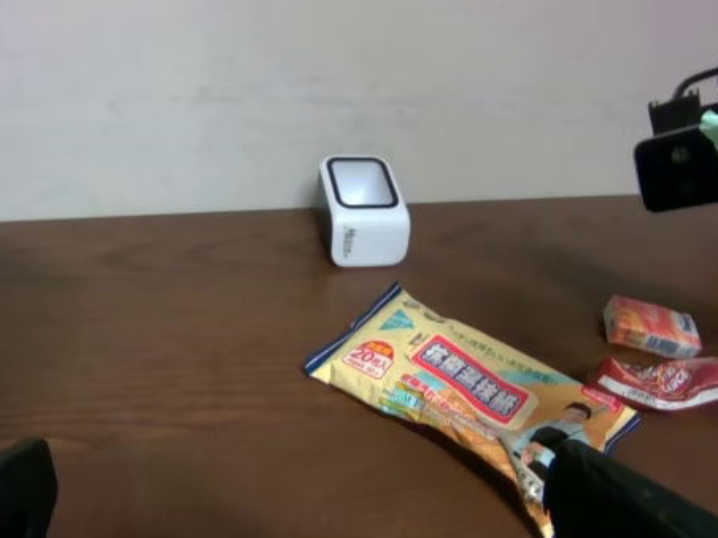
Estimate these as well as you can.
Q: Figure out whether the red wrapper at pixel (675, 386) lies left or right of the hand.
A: Right
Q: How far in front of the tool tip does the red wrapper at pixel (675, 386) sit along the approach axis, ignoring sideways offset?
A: 10 in
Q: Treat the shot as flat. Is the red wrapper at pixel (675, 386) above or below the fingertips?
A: Above
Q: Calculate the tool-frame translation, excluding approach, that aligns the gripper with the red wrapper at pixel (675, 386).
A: Right by 12 in, down by 7 in
